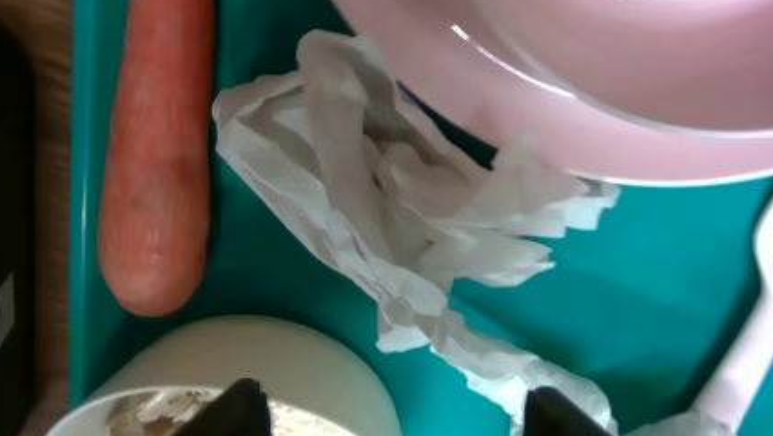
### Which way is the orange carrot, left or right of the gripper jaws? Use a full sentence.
The lateral correction needed for the orange carrot is to the left.

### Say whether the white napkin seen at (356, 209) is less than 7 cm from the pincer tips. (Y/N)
Y.

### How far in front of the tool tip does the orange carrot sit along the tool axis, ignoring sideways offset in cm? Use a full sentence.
The forward offset of the orange carrot from the gripper's fingertips along the approach axis is 6.4 cm.

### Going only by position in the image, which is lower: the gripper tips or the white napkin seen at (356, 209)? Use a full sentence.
In the image, the gripper tips appear lower than the white napkin seen at (356, 209).

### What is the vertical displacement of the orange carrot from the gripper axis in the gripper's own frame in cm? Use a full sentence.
In the wrist view, the vertical jog that puts the tool tip in line with the orange carrot is 1.0 cm up.

